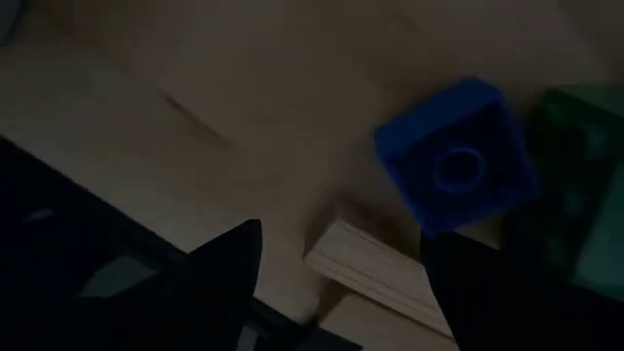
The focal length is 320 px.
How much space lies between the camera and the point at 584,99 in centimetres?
8.7

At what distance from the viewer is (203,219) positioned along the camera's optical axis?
0.130m

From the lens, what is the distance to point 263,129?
0.355 feet

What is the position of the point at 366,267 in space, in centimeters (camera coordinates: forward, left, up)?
(12.4, -2.0, -3.5)

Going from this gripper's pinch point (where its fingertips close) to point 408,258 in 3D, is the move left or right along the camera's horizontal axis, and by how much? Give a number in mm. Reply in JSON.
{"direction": "right", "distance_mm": 25}

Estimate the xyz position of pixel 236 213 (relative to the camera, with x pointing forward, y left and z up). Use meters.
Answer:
(0.127, 0.032, -0.014)

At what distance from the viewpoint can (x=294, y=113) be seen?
0.105 metres

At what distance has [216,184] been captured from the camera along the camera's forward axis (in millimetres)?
121

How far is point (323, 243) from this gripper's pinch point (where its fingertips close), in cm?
1.3

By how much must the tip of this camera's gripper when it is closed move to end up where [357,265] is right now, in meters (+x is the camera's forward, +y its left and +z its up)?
(0.014, -0.006, -0.016)

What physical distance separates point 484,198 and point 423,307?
0.066m

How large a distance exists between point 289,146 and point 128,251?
89 mm

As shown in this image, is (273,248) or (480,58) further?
(273,248)

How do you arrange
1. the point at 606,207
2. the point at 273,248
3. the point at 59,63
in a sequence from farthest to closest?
the point at 273,248 > the point at 59,63 > the point at 606,207

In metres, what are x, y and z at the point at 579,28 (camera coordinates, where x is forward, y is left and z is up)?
(0.086, -0.073, 0.041)

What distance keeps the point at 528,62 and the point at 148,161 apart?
0.131 metres

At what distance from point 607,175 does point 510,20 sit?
0.048 metres

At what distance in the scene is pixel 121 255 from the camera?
139 millimetres

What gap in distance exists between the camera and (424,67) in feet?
0.310

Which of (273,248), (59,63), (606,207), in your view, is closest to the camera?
(606,207)

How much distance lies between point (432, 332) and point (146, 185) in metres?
0.140

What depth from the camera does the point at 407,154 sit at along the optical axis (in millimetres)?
90

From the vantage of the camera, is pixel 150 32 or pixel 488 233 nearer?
pixel 150 32

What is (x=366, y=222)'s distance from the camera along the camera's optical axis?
0.387ft

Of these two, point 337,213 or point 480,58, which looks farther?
point 337,213

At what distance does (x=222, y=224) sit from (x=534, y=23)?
12.5 centimetres

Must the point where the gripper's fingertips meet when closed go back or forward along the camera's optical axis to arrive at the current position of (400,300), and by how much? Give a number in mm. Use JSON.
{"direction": "forward", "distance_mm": 24}
